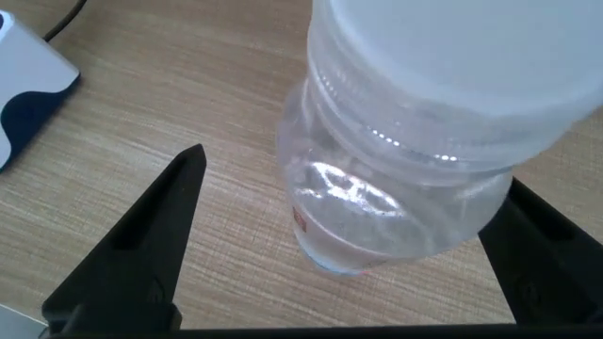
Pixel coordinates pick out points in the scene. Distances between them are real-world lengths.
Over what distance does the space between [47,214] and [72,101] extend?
9.9 cm

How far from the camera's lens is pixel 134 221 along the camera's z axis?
0.262 ft

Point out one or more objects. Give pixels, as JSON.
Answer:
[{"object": "bottle", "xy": [395, 188]}]

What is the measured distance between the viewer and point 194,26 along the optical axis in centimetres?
29.3

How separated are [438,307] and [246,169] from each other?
166 mm

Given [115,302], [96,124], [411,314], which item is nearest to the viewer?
[115,302]

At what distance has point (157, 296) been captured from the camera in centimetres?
7.7

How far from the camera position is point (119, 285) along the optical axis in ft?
0.216

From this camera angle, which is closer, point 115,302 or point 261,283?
point 115,302

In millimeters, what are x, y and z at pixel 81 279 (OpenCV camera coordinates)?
(-47, 25, 66)

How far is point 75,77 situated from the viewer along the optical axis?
26.1 centimetres

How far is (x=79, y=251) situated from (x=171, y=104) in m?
0.132

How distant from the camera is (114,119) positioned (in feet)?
0.841

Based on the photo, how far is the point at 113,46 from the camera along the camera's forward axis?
0.285 m

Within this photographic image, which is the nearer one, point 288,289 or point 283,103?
point 288,289

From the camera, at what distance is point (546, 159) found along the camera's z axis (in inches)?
9.38

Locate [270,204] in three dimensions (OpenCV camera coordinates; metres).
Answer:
(-0.021, 0.028, 0.228)

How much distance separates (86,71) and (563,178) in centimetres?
40.9
